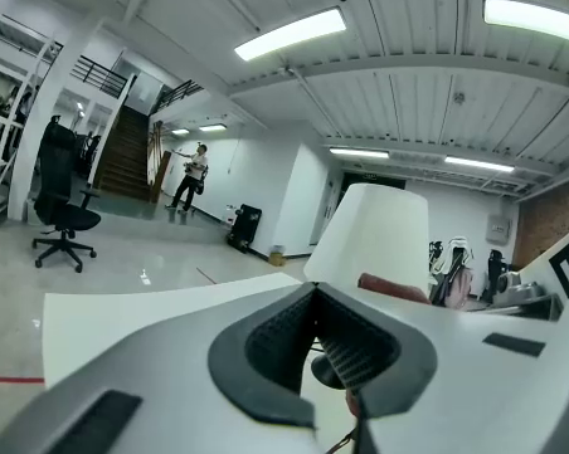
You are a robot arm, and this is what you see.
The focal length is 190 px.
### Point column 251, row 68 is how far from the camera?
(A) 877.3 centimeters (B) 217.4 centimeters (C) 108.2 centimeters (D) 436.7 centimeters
(B) 217.4 centimeters

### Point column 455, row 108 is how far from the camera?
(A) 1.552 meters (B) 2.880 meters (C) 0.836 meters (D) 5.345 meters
(A) 1.552 meters

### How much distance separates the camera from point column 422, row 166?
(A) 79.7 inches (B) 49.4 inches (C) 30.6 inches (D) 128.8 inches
(D) 128.8 inches

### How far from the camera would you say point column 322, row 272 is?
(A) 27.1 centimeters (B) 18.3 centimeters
(A) 27.1 centimeters

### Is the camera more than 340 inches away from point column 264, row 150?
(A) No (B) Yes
(A) No

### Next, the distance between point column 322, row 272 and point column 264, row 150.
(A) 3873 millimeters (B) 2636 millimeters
(A) 3873 millimeters

